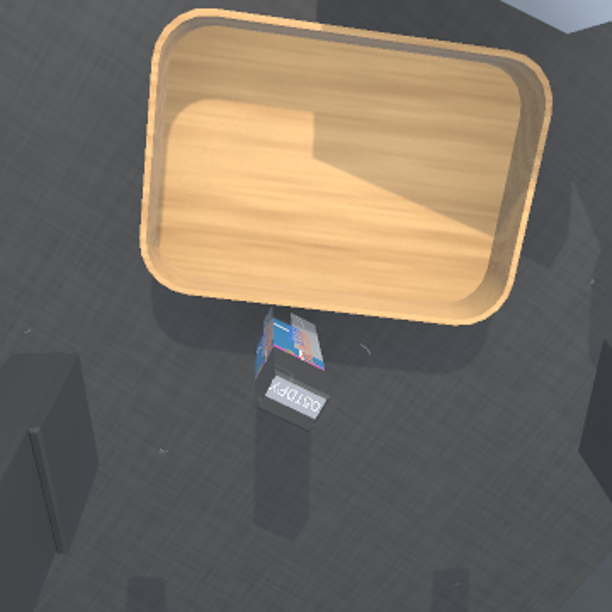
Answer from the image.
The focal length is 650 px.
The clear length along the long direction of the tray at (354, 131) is 9.8 centimetres.
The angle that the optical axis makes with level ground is 74 deg.
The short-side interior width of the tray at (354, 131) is 6.9 centimetres.
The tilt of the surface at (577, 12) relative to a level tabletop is 90 deg.
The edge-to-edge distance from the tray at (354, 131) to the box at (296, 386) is 0.5 centimetres.
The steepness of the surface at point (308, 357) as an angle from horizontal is 90 deg.
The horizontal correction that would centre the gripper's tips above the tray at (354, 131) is 3.3 centimetres.
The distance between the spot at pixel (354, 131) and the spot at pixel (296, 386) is 7.9 centimetres.
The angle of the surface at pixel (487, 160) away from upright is 90 deg.
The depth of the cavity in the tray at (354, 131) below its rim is 1.7 centimetres.
